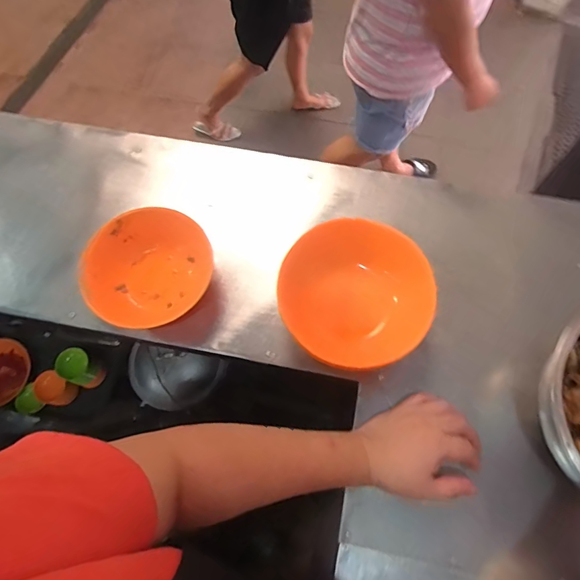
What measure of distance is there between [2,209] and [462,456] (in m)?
0.671

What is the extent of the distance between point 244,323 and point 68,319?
0.228 m

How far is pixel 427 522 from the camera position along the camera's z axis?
464 millimetres

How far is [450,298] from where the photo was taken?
55.4 cm

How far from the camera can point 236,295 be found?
55.6 centimetres

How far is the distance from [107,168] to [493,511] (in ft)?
2.186

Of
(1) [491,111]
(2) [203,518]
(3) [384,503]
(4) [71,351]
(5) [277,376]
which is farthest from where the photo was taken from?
(1) [491,111]

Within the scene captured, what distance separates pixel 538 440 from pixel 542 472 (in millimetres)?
33

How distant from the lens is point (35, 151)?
25.93 inches

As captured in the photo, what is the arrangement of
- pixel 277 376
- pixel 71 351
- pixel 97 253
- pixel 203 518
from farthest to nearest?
1. pixel 277 376
2. pixel 71 351
3. pixel 97 253
4. pixel 203 518

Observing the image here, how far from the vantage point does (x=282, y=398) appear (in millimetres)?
1222

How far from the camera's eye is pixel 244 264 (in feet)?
1.893

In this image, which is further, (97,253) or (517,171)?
(517,171)

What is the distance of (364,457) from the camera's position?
432 millimetres

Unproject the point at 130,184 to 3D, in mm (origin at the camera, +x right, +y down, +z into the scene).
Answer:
(-230, -151, 624)

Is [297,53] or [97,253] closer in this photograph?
[97,253]

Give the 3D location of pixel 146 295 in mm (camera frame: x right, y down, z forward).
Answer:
(-182, 6, 547)

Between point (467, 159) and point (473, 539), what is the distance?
90.27 inches

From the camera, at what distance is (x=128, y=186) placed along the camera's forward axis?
623 millimetres

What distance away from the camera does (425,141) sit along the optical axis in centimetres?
233.0

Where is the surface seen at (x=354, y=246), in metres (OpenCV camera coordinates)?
(0.075, -0.051, 0.502)

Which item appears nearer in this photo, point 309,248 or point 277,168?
point 309,248

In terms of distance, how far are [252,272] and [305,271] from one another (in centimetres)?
9.9
